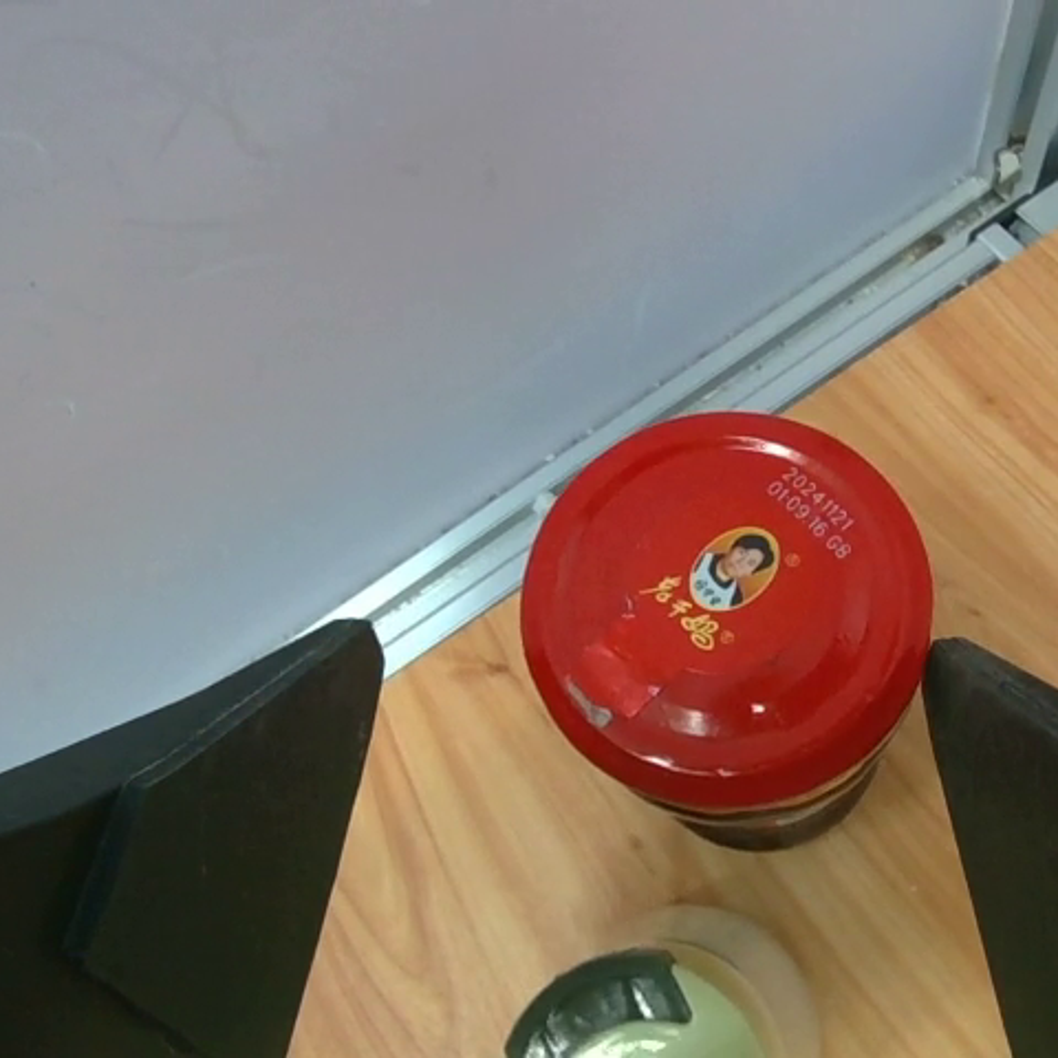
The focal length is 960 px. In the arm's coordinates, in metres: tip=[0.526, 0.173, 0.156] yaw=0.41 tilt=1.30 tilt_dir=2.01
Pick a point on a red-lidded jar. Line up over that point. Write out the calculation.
Red-lidded jar: at (728, 583)
Spot straight below the gripper: (647, 657)
Offset right in the image ~ 0.013 m
Offset up in the image ~ 0.012 m
Image right, in the arm's axes = (cos(yaw), sin(yaw)) = (cos(0.41), sin(0.41)) = (0.917, 0.399)
Image up, in the arm's axes = (-sin(yaw), cos(yaw)) = (-0.399, 0.917)
Move = offset right * image right + offset up * image up = 0.013 * (0.917, 0.399) + 0.012 * (-0.399, 0.917) = (0.007, 0.016) m
New position = tip + move = (0.526, 0.173) + (0.007, 0.016) = (0.533, 0.189) m
Distance to move = sqrt(0.007**2 + 0.016**2) = 0.017 m
Lined up before the move (within 0.02 m)? 0.017 < 0.02, so yes
